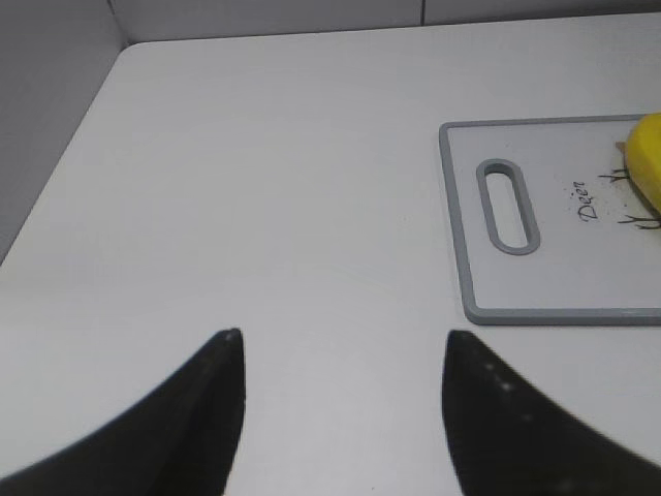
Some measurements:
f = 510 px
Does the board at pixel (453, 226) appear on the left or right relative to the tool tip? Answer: Right
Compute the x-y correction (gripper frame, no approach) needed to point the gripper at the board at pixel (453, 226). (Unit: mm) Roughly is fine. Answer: Right by 97 mm, down by 72 mm
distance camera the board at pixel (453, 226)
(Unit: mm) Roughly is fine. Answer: Approximately 426 mm
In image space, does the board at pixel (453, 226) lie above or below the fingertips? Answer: Above
